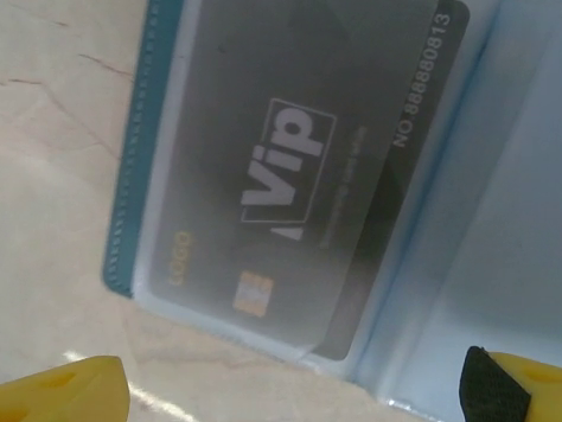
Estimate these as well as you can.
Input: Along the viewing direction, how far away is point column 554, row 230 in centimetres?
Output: 9.5 centimeters
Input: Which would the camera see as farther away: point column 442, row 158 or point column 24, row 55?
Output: point column 24, row 55
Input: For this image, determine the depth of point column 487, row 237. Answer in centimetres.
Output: 9.9 centimeters
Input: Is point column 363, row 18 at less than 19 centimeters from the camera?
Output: yep
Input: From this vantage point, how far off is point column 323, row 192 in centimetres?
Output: 10.6 centimeters
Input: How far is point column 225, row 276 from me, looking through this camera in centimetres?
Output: 11.7 centimeters
